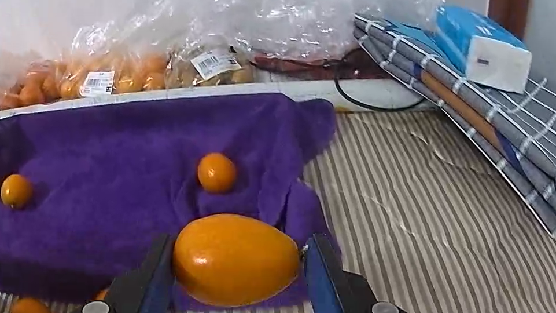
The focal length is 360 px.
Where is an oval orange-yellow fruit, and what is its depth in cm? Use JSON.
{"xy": [228, 261], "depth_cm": 10.5}
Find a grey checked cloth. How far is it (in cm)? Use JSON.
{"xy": [546, 143], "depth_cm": 23.9}
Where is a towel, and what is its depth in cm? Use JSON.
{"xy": [112, 174], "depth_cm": 33.4}
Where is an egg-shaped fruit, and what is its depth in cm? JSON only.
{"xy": [16, 190], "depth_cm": 29.6}
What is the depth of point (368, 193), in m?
0.293
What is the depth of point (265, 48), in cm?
39.6
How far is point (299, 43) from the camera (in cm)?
39.1
